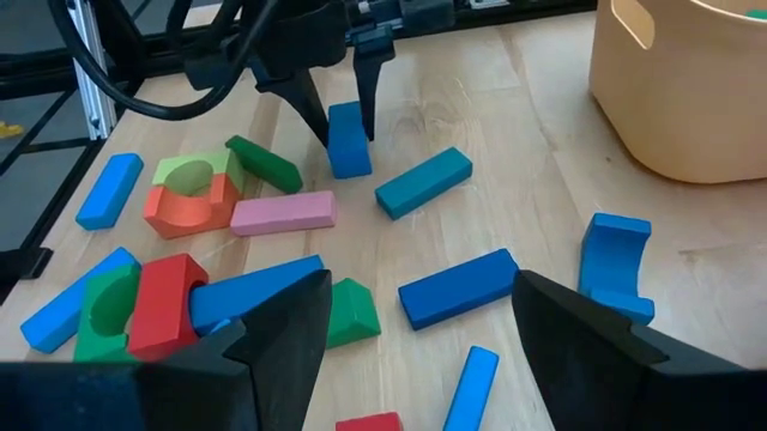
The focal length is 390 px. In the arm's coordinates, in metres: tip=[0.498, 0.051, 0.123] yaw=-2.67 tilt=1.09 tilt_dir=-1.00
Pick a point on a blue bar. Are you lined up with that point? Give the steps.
Blue bar: pixel (457, 287)
Going straight down, the gripper lands at: (449, 393)
Error right in the picture ≈ 0.009 m
Error up in the picture ≈ 0.060 m
Picture right, in the arm's axes = (cos(yaw), sin(yaw)) = (cos(-2.67), sin(-2.67)) = (-0.891, -0.454)
Picture up, in the arm's axes = (-sin(yaw), cos(yaw)) = (0.454, -0.891)
Move = error right × picture right + error up × picture up = 0.009 × (-0.891, -0.454) + 0.060 × (0.454, -0.891) = (0.019, -0.058) m
Target = tip + move = (0.498, 0.051) + (0.019, -0.058) = (0.517, -0.007) m
Distance to move = √(0.019² + (-0.058)²) = 0.061 m
Lined up (within 0.02 m)? 0.061 ≥ 0.02, so no
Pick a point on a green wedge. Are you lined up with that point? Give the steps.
Green wedge: pixel (349, 308)
Going straight down, the gripper lands at: (449, 393)
Error right in the picture ≈ -0.052 m
Error up in the picture ≈ 0.046 m
Picture right, in the arm's axes = (cos(yaw), sin(yaw)) = (cos(-2.67), sin(-2.67)) = (-0.891, -0.454)
Picture up, in the arm's axes = (-sin(yaw), cos(yaw)) = (0.454, -0.891)
Move = error right × picture right + error up × picture up = -0.052 × (-0.891, -0.454) + 0.046 × (0.454, -0.891) = (0.067, -0.017) m
Target = tip + move = (0.498, 0.051) + (0.067, -0.017) = (0.565, 0.034) m
Distance to move = √(0.067² + (-0.017)²) = 0.069 m
Lined up (within 0.02 m)? 0.069 ≥ 0.02, so no
